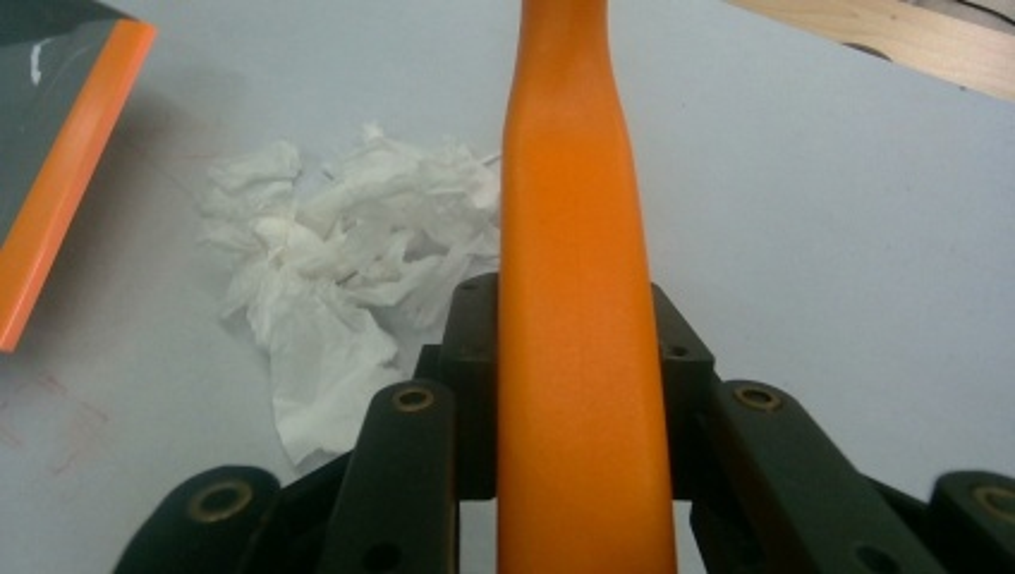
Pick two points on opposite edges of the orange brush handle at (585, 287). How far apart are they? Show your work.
Actual size ≈ 2.2 cm
Opposite edges: (501, 287), (647, 287)
Size in the image = 647 - 501 = 146 px
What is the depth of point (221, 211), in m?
0.254
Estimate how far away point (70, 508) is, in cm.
18.5
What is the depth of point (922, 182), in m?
0.239
